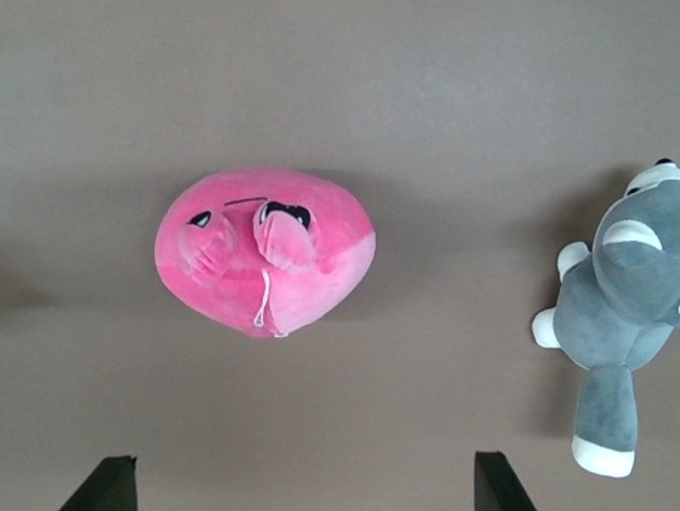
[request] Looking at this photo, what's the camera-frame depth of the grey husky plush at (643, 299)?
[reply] About 17.7 in.
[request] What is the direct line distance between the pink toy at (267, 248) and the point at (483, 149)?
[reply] About 10.6 in.
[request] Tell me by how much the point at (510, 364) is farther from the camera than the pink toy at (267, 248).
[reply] About 8.0 in.
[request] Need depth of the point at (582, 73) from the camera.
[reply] About 21.4 in.
